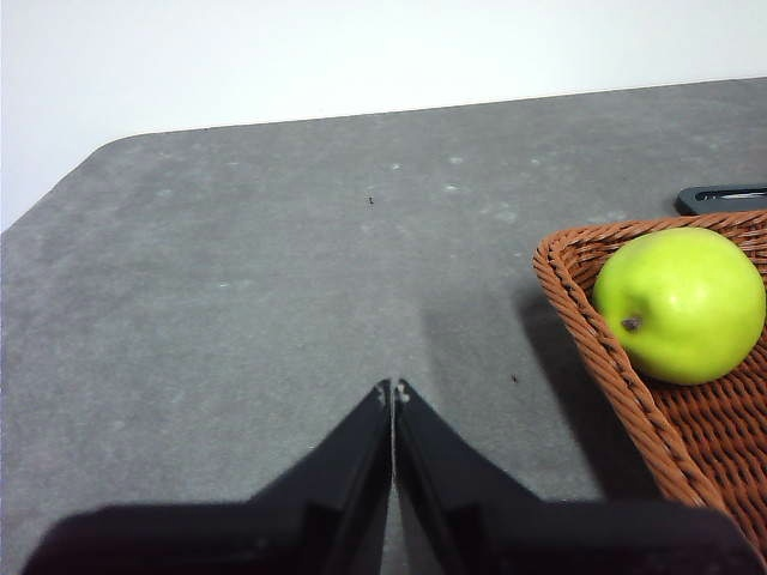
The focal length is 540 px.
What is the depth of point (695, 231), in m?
0.259
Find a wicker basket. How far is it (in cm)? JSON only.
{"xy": [699, 436], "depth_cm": 24.5}
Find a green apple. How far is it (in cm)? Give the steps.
Position in the image: (680, 298)
Edge pixels: (643, 236), (728, 371)
Span in the image = √((728 - 643)² + (371 - 236)²) = 160 px
Physical span ≈ 7.0 cm
Depth = focal length · physical span / span in the image = 540 · 7.0 / 160 = 23.6 cm
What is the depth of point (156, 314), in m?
0.377
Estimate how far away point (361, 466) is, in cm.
8.9
